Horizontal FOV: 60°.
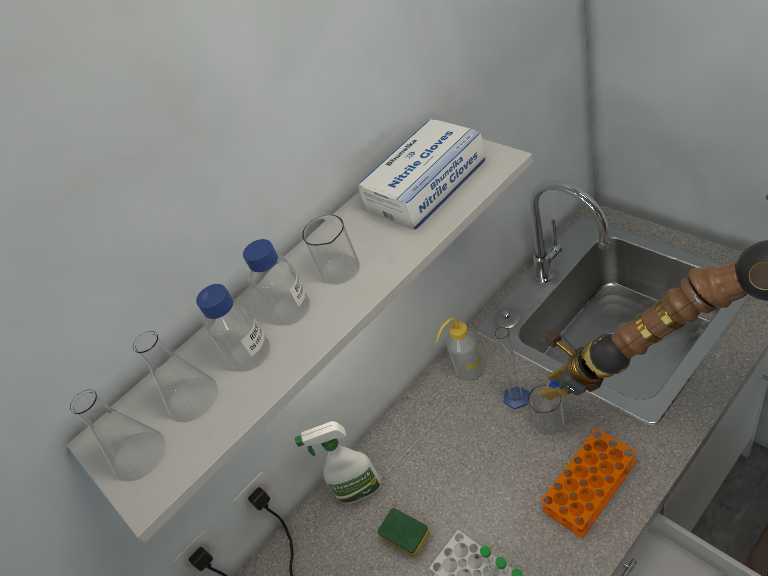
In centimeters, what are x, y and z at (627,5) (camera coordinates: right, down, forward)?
(55.4, -64.2, 150.6)

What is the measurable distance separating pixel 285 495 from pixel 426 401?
15.89 inches

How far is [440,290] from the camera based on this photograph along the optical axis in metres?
1.609

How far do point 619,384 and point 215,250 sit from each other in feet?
3.698

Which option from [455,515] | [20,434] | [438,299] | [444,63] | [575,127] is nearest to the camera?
[20,434]

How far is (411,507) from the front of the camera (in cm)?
145.7

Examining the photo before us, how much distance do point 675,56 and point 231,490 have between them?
53.68 inches

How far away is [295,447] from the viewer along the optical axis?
144.3cm

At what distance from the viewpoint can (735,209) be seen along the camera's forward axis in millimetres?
1675

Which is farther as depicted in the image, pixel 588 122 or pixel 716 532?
pixel 716 532

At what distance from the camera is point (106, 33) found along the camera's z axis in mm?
851

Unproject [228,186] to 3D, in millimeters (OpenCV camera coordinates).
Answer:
(-251, -164, 1069)

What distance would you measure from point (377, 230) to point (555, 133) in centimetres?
75.4

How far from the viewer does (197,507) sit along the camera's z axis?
1.299m

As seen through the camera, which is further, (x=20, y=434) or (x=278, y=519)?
(x=278, y=519)

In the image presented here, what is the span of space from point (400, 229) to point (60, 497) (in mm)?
713

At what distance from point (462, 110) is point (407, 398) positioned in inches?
27.83

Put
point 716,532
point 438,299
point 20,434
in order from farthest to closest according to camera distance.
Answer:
point 716,532, point 438,299, point 20,434

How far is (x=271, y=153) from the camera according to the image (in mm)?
1104

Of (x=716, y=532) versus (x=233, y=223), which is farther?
(x=716, y=532)

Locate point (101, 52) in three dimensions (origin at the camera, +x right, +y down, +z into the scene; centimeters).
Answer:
(-36.5, -30.4, 85.6)

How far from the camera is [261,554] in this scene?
4.844 ft

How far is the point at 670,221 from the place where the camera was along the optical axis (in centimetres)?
185.6
